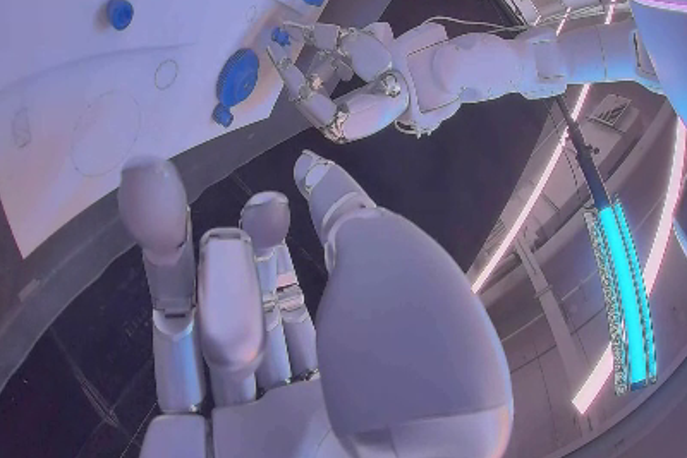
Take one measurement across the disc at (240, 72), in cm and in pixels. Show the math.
Actual size ~ 6.2 cm
Opposite edges: (224, 107), (251, 51)
Size in the image = sqrt((251 - 224)**2 + (107 - 51)**2) = 62 px
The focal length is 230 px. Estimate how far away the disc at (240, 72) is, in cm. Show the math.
Distance = focal length * actual size / size in the image = 230 * 6.2 / 62 = 23.0 cm
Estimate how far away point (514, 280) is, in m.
2.252
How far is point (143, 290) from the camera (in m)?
0.592
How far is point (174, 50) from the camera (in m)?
0.144
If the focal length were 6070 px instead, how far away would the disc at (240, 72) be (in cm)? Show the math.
Distance = focal length * actual size / size in the image = 6070 * 6.2 / 62 = 607.0 cm
